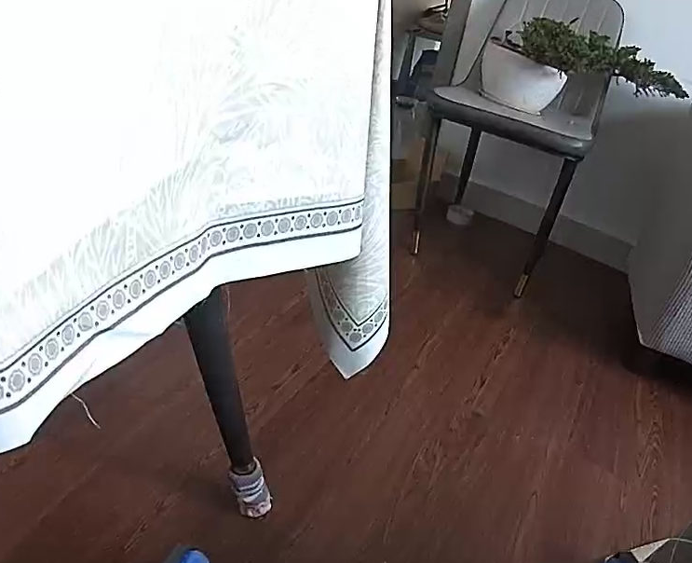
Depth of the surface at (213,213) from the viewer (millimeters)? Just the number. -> 380
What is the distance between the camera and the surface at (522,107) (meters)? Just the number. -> 1.378
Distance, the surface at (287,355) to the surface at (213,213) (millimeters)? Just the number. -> 718
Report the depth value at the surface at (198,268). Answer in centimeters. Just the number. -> 37.9
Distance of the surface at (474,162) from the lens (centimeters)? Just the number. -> 181.5
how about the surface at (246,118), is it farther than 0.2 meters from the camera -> yes
